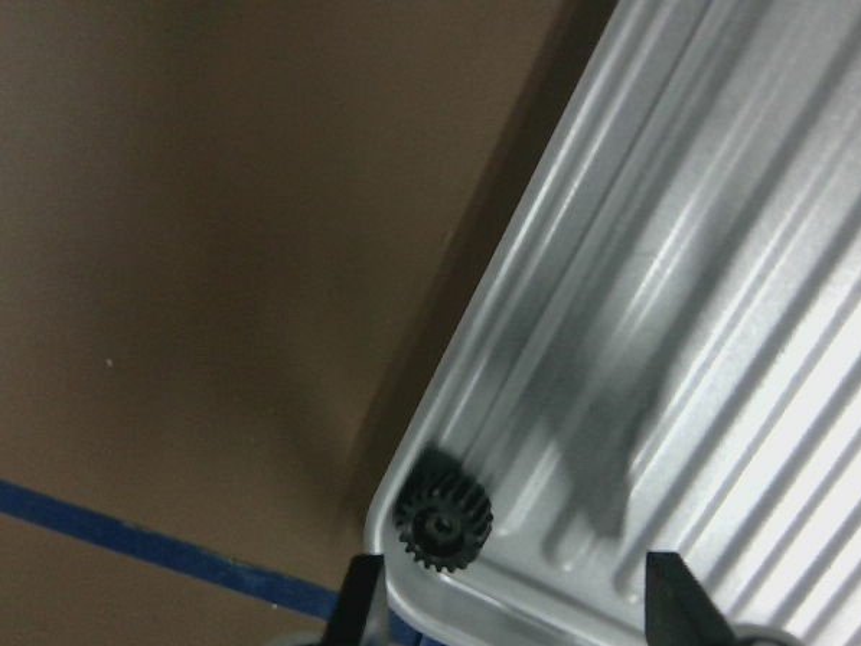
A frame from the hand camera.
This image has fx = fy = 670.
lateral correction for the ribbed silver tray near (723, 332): Right
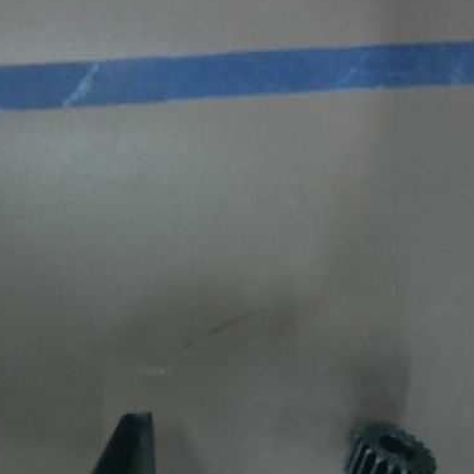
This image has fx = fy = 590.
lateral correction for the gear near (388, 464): Right
